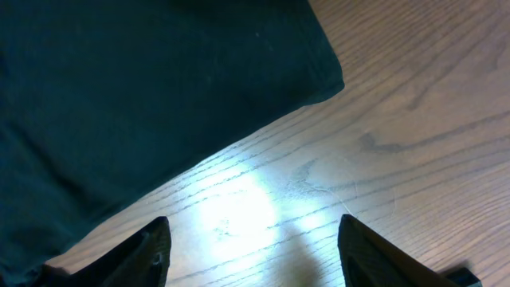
Q1. How far is the black fabric at column 144, row 80 displaced sideways from the gripper fingers (centimetres)? Roughly is fine.
A1. left: 9

Q2. Looking down the gripper's axis, how far ahead of the tips is the black fabric at column 144, row 80 (centimetres)? Roughly is fine. Just the number.
A2. 15

Q3. on the wrist cam picture how far up or down is the black fabric at column 144, row 80 from where the fingers aim
In centimetres, please. Roughly is fine.
A3. up: 3

